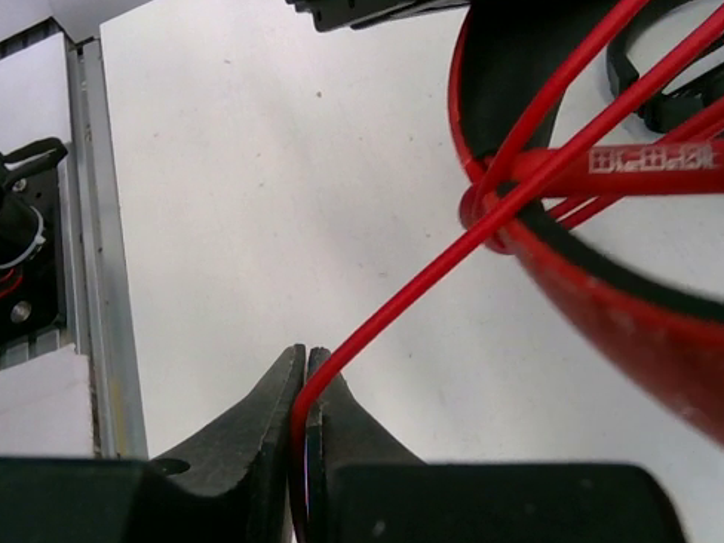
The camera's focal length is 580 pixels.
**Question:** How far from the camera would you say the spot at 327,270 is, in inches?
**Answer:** Around 17.4 inches.

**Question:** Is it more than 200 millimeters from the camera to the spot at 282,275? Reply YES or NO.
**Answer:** YES

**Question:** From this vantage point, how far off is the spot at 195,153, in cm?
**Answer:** 53.3 centimeters or so.

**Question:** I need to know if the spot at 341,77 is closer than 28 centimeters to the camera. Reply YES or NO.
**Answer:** NO

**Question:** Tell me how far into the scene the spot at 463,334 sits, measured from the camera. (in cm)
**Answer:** The camera is 39.6 centimeters from the spot at 463,334.

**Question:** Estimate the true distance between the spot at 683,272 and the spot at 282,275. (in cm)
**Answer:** 27.7 centimeters or so.

